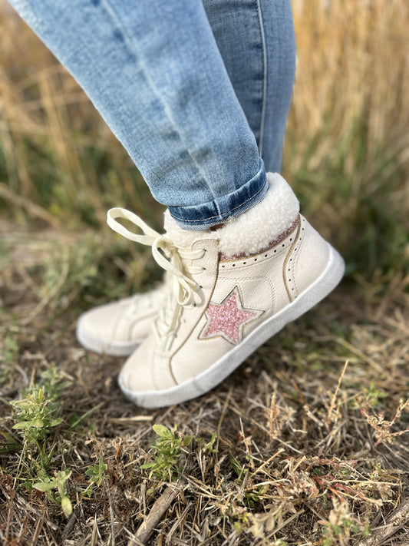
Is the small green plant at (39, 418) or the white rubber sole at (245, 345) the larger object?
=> white rubber sole
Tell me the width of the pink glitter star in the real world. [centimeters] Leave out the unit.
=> 5.5
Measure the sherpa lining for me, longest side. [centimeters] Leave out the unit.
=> 11.7
